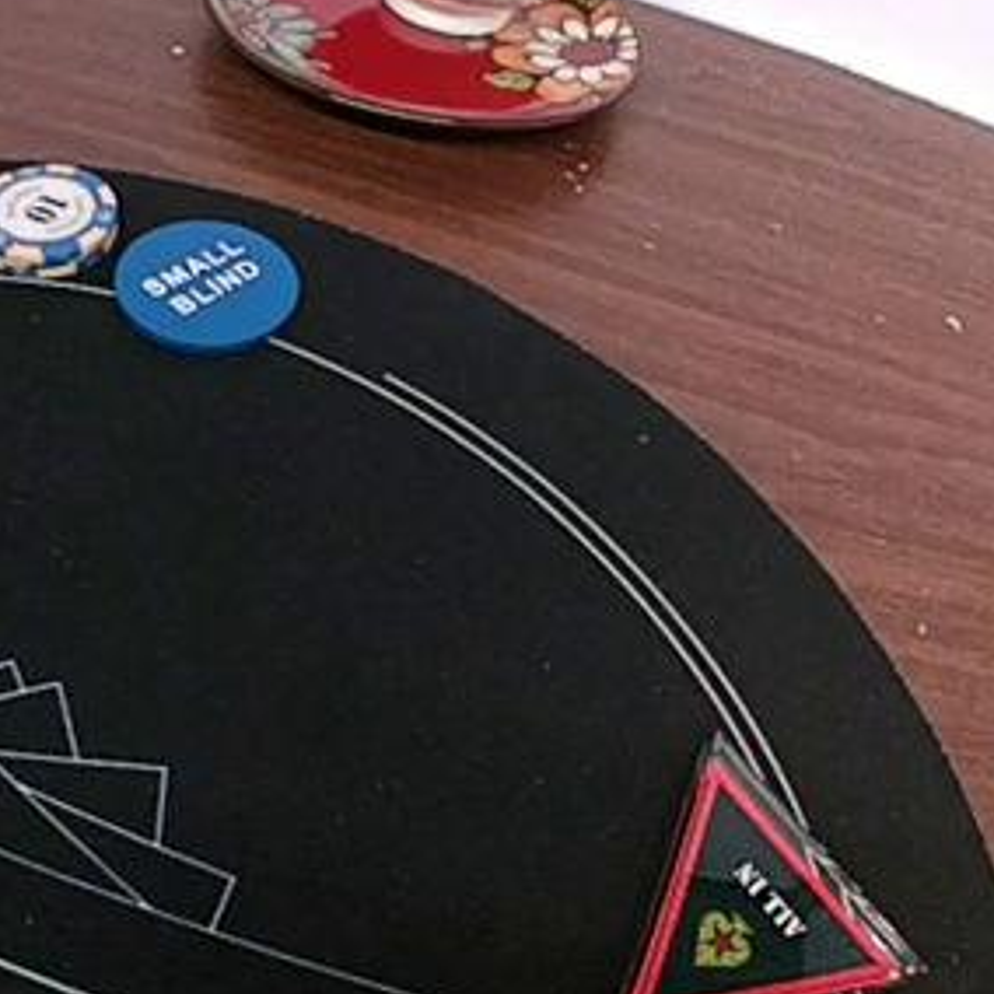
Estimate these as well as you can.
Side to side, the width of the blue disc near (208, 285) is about 4.8 cm.
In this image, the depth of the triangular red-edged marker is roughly 22.2 cm.
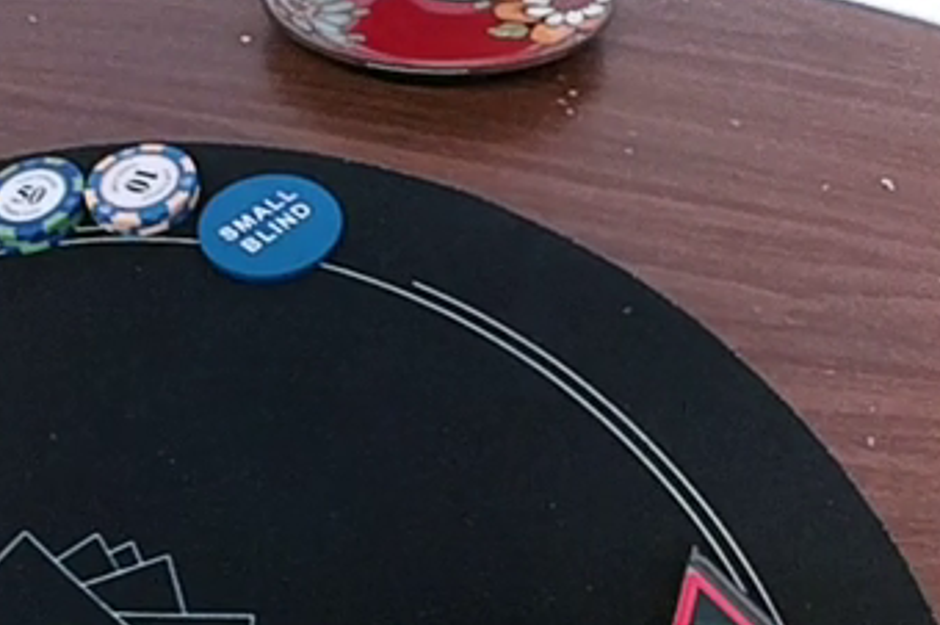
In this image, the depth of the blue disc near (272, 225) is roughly 30.4 cm.
